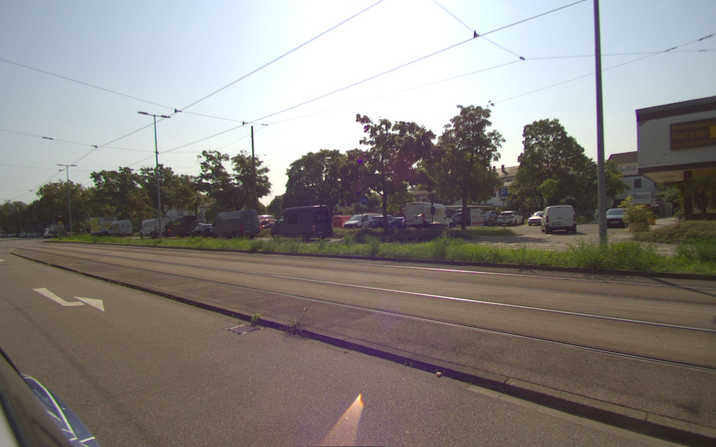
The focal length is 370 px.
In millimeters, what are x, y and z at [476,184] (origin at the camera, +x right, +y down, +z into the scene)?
(9535, -2781, 28517)

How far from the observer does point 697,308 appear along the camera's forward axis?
5623 mm

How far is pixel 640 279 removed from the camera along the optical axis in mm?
7871

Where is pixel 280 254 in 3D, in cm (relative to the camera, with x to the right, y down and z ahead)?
(-323, 144, 1677)

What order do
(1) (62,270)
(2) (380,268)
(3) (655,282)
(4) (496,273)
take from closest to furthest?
(3) (655,282)
(4) (496,273)
(2) (380,268)
(1) (62,270)

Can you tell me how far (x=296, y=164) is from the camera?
220 ft

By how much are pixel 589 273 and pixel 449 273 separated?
3.23m

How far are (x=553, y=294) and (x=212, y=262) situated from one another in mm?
13786

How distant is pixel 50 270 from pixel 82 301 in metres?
11.1

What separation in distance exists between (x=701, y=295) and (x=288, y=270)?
10072 mm

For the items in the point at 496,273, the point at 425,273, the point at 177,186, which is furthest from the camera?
the point at 177,186

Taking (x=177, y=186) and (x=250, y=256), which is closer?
(x=250, y=256)

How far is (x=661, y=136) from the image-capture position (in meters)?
21.1

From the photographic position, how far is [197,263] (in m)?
16.4

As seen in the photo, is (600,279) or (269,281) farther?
(269,281)

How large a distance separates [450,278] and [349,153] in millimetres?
21470

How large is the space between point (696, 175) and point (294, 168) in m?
55.8

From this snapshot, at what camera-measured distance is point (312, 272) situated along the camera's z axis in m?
11.5

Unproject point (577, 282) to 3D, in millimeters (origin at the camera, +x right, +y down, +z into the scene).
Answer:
(4863, 1266, 8024)

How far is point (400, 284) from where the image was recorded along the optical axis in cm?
882

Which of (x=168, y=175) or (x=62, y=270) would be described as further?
(x=168, y=175)

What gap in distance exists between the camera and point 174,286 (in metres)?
10.1

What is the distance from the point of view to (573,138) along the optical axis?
47733mm
